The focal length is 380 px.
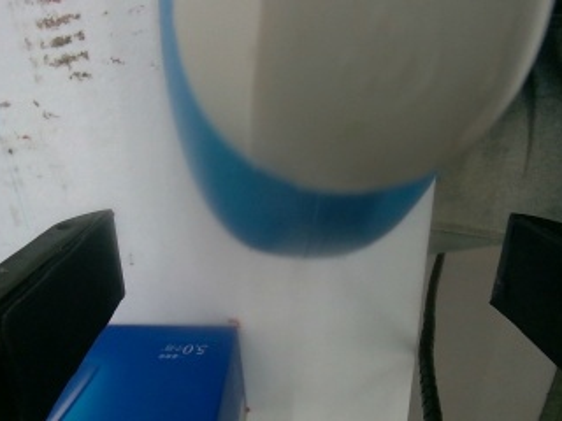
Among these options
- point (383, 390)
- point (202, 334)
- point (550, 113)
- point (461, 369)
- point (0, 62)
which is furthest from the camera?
point (461, 369)

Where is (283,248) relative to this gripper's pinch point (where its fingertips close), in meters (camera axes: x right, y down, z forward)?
(-0.004, 0.020, 0.166)

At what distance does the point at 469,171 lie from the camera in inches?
15.28

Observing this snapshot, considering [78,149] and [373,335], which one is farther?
[373,335]

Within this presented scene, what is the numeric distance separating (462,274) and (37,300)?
1057 millimetres

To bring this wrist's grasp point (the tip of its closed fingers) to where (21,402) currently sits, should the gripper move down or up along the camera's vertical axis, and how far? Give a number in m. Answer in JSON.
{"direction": "down", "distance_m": 0.024}

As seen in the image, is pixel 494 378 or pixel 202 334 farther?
pixel 494 378

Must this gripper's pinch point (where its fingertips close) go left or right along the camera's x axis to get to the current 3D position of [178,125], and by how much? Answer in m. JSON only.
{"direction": "left", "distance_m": 0.074}

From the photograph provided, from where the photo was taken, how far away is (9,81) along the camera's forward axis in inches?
9.62

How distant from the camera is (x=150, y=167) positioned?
262mm

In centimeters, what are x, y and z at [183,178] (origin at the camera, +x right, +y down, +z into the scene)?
(-6.8, -2.3, 26.4)

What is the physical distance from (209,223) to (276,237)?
49mm

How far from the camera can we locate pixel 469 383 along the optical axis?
3.621ft

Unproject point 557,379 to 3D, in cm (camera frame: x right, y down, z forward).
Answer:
(77.6, 47.6, 108.6)

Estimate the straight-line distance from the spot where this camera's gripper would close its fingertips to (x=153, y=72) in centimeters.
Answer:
18.1

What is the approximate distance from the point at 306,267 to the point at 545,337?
20.7 cm

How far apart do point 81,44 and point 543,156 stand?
40.0 cm

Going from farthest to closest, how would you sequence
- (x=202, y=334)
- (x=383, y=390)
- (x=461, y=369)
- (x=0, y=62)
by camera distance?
(x=461, y=369)
(x=383, y=390)
(x=202, y=334)
(x=0, y=62)

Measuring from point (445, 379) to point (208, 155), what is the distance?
1.124 metres

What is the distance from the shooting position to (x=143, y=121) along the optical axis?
0.824ft

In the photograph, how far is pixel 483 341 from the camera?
1052 mm

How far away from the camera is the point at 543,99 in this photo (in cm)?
36.9

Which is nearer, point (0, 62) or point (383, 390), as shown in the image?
point (0, 62)

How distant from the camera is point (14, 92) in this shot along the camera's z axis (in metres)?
0.247

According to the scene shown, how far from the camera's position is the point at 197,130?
25.0 centimetres

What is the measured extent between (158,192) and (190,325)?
11.4 centimetres

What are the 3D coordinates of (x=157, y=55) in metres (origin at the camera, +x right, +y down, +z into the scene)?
(-0.078, -0.097, 0.236)
